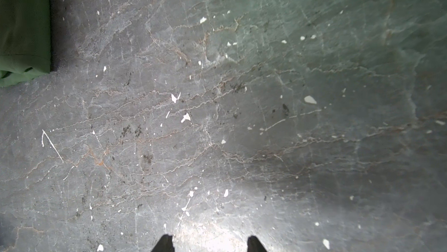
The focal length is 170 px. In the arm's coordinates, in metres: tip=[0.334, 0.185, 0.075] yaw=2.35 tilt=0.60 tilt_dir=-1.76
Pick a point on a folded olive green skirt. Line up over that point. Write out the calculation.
Folded olive green skirt: at (20, 39)
Spot straight below the gripper: (237, 208)
Gap right in the image: about -0.280 m
Gap up in the image: about 0.182 m
Image right, in the arm's axes = (cos(yaw), sin(yaw)) = (cos(2.35), sin(2.35)) = (-0.703, 0.711)
Image up, in the arm's axes = (-sin(yaw), cos(yaw)) = (-0.711, -0.703)
Move = gap right * image right + gap up * image up = -0.280 * (-0.703, 0.711) + 0.182 * (-0.711, -0.703) = (0.067, -0.327) m
Goal = tip + move = (0.334, 0.185) + (0.067, -0.327) = (0.401, -0.142) m
Length of the move = sqrt(0.067^2 + (-0.327)^2) = 0.334 m
Lined up before moving (within 0.02 m)? 0.334 >= 0.02, so no
